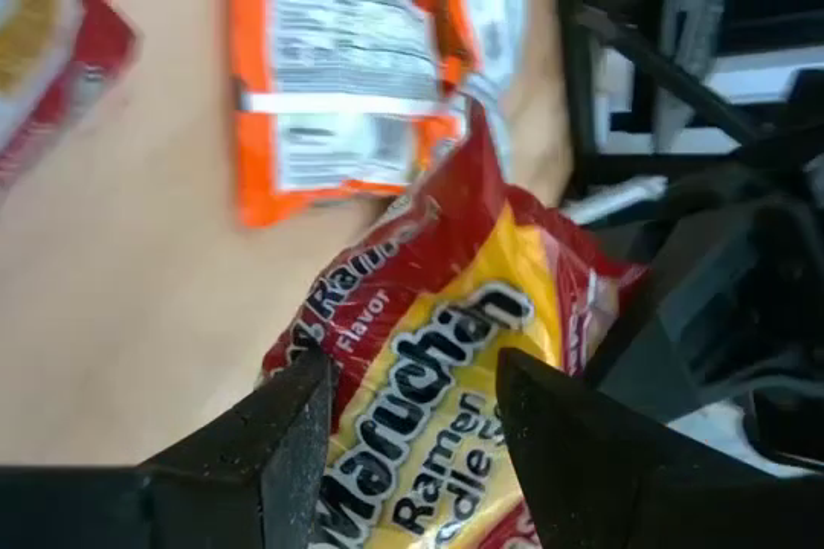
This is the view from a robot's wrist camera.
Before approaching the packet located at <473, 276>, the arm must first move 1.3 centimeters to the right and 1.9 centimeters up.
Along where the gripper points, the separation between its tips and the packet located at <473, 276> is 0.5 centimeters.
